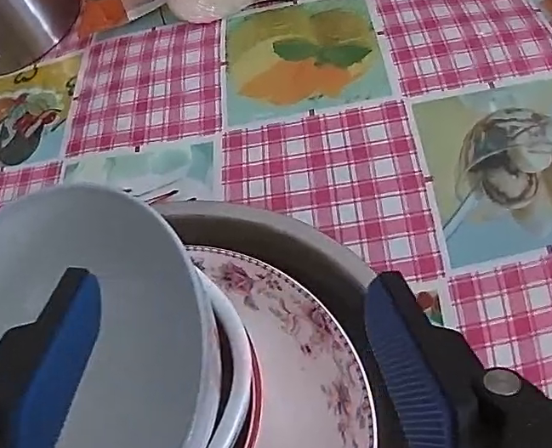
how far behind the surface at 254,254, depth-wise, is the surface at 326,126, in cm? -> Around 9.6 centimetres, I think.
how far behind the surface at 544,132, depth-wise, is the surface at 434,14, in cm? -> Around 6.0 centimetres, I think.
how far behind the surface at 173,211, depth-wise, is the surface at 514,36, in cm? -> Around 7.8 centimetres, I think.
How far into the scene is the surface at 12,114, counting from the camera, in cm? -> Somewhere near 40.1 centimetres.
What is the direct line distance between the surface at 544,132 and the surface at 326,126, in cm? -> 14.2 centimetres or so.
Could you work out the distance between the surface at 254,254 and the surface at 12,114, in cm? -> ~29.2 centimetres
